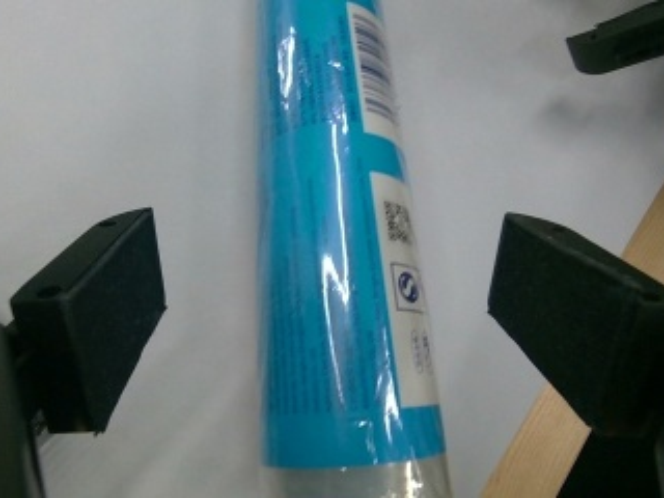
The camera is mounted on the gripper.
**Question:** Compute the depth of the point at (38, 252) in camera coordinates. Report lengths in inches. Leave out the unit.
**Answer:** 7.2

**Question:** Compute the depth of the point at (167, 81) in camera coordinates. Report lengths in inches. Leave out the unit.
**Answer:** 8.8

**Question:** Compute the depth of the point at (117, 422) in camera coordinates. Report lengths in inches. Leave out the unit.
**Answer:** 6.6

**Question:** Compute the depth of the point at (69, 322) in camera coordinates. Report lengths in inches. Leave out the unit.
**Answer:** 2.6

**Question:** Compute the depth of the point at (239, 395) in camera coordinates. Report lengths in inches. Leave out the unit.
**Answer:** 7.0

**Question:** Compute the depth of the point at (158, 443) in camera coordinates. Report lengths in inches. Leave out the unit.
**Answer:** 6.6

